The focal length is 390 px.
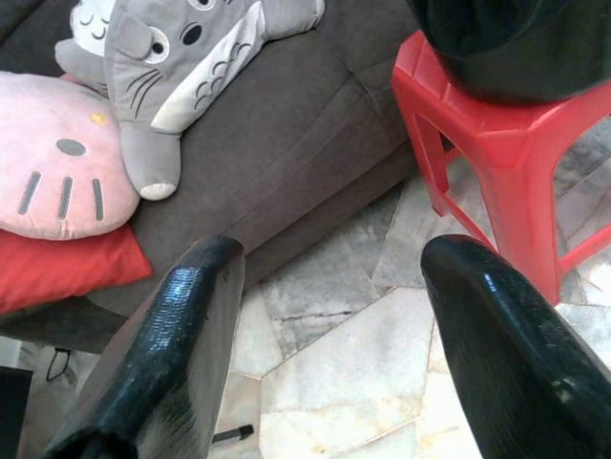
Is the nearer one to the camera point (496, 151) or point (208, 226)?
point (496, 151)

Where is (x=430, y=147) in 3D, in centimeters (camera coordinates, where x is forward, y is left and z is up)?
(64.2, -19.8, 13.2)

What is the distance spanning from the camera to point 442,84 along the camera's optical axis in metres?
0.46

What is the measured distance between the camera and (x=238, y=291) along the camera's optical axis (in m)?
0.10

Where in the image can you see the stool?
(496, 125)

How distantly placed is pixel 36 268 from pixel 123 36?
401mm

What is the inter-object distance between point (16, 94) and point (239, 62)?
0.38m

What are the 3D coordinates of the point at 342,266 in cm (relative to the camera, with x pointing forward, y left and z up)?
(90.3, -7.5, -8.9)

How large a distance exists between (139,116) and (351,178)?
0.38 meters

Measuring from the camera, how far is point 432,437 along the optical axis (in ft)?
2.16

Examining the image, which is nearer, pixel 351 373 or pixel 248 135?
pixel 248 135

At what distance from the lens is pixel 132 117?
0.66 metres

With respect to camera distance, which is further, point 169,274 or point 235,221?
point 235,221

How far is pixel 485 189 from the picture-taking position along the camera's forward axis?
48.1cm

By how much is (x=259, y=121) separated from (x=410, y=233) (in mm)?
405

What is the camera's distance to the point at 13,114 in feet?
2.03

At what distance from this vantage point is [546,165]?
1.364 ft

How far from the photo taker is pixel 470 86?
1.288 ft
